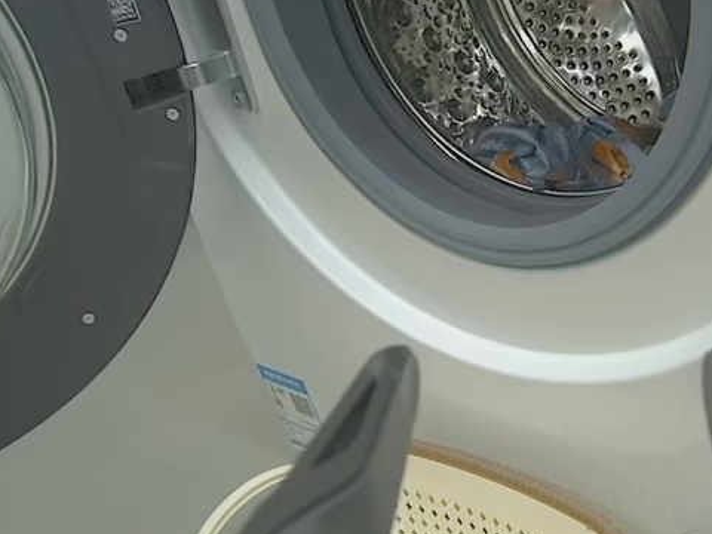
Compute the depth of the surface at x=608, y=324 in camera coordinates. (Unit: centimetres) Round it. I'd say 44 cm.
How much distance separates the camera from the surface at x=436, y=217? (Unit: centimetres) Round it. Maybe 50 cm.
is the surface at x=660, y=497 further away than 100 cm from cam No.
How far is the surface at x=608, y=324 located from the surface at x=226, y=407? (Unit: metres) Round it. Straight line: 0.64 m.
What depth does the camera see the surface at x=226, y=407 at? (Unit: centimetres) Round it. 97 cm from the camera.
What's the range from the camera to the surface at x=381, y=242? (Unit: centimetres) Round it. Roughly 54 cm.
